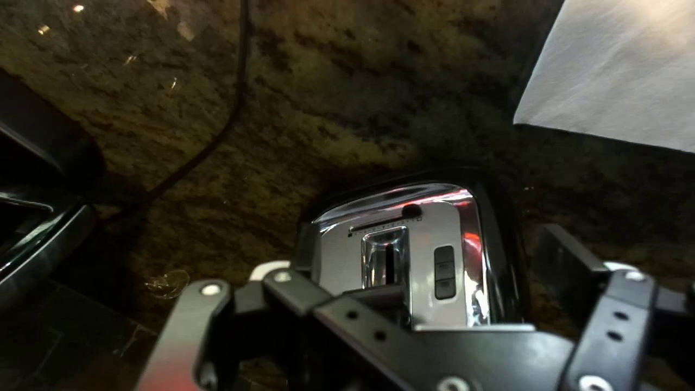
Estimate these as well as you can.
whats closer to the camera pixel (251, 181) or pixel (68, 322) Pixel (251, 181) is the nearer one.
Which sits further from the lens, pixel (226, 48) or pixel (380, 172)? Looks like pixel (380, 172).
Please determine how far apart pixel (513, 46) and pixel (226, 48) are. Best guess: 18.8 cm.
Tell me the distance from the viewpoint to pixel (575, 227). I'd estimate 35.4 cm.
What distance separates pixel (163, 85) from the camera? Somewhere near 28.9 cm.
